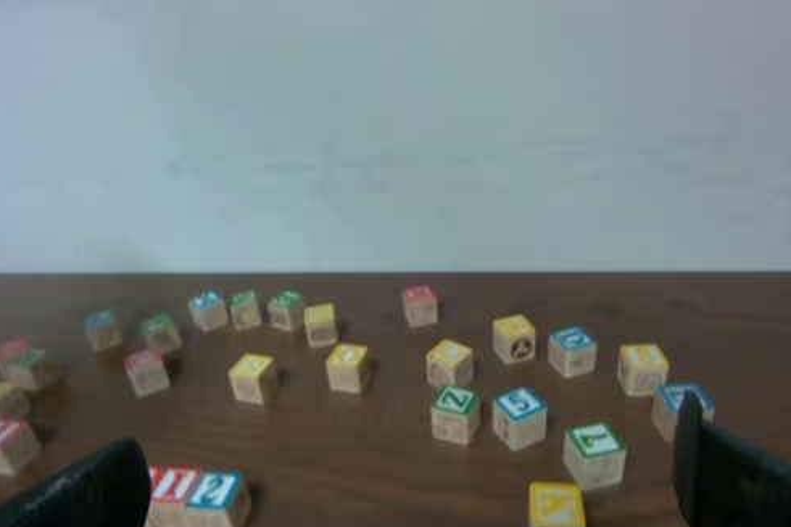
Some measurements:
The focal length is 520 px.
which is bigger, the cube at pixel column 593, row 448 or the yellow block at pixel column 558, row 510, in real life?
The cube
Left or right: in which direction does the yellow block at pixel column 558, row 510 need to move to be horizontally centred, with the camera kept still?
Left
